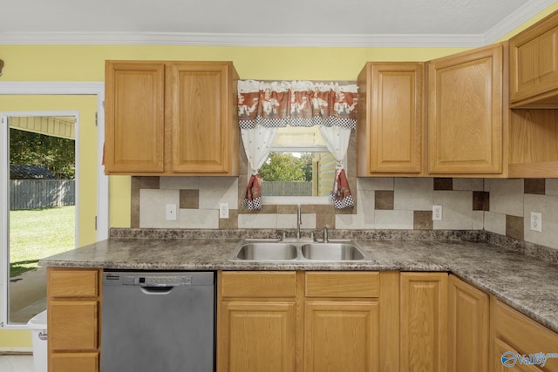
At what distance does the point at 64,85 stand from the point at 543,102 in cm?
319

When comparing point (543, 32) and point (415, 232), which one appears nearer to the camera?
point (543, 32)

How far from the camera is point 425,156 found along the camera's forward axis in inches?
82.2

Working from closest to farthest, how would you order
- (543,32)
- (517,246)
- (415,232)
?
(543,32) < (517,246) < (415,232)

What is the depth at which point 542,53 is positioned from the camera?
1506mm

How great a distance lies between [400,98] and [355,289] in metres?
1.30

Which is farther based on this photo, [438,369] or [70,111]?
[70,111]

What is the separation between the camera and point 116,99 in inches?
81.8

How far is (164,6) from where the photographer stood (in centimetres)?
205

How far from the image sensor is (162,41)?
7.92 ft

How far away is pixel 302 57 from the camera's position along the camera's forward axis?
2.44 meters

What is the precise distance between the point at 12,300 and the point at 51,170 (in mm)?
1097

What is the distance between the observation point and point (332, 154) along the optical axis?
7.96 feet

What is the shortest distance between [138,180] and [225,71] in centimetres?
111

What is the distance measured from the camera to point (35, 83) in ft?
7.89

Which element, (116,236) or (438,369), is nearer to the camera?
(438,369)

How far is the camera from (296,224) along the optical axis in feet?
7.98

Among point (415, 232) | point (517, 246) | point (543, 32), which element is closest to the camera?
point (543, 32)

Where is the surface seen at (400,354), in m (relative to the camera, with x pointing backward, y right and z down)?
(-1.73, 0.68, 0.94)

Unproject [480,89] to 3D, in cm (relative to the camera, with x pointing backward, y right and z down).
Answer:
(-186, 122, -59)

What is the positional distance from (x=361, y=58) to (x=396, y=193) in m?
1.10

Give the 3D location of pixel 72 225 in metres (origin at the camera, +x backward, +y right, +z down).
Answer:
(-2.46, -1.65, 0.31)

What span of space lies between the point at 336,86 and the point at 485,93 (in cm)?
97
